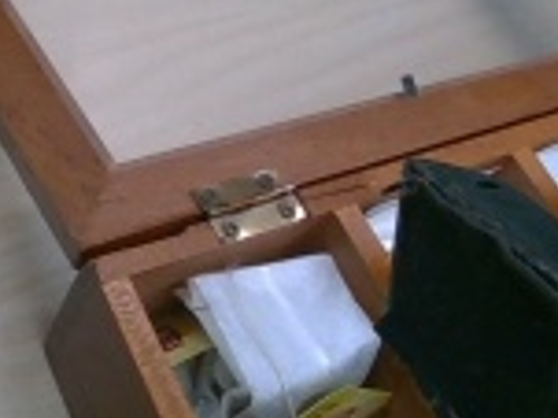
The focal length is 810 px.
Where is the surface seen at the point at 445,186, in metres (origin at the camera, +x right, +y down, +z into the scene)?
(0.019, -0.003, 0.103)

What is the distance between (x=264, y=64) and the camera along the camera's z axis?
11.30 inches

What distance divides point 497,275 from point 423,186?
0.02 meters

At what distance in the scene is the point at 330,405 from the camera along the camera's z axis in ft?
0.58

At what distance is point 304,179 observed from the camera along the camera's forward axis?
0.20 metres

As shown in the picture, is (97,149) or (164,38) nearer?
(97,149)

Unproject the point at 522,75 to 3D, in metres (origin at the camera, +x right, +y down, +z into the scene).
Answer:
(0.071, -0.041, 0.261)

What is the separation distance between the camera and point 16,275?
0.678 feet

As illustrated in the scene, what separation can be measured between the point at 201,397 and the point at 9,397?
0.162 ft

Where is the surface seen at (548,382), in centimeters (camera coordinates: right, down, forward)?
(2.4, 1.6, 8.2)

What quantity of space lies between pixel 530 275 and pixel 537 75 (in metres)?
0.19

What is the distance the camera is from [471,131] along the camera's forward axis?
0.23 m

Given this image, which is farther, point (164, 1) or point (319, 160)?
point (164, 1)

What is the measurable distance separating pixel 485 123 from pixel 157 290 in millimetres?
112

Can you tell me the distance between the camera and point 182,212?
0.586ft

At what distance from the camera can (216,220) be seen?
0.596 feet

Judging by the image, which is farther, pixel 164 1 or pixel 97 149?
pixel 164 1

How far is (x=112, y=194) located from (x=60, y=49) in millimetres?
95

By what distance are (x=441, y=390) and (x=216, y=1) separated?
220mm

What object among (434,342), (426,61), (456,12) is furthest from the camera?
(456,12)

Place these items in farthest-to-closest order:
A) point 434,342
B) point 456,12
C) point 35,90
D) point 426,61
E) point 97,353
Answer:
1. point 456,12
2. point 426,61
3. point 35,90
4. point 97,353
5. point 434,342

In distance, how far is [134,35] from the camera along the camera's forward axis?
0.879 ft

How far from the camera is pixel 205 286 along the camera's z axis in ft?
0.58
